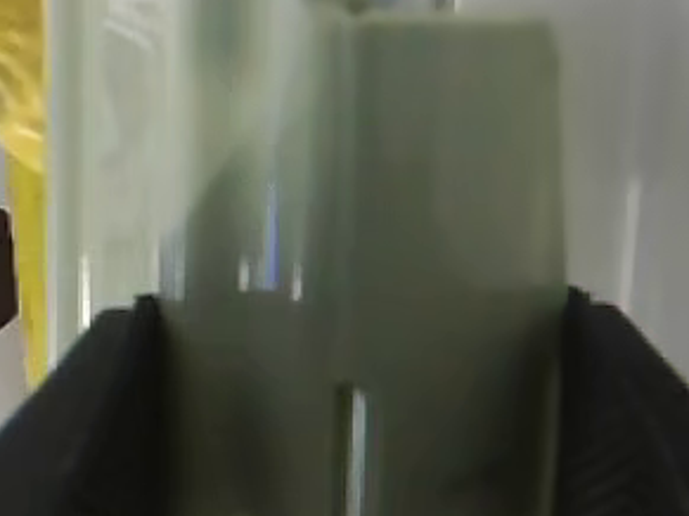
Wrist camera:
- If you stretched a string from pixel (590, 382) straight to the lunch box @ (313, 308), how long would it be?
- roughly 2.5 centimetres
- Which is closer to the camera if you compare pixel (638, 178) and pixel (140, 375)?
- pixel (140, 375)
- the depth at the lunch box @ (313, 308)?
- roughly 10.4 centimetres
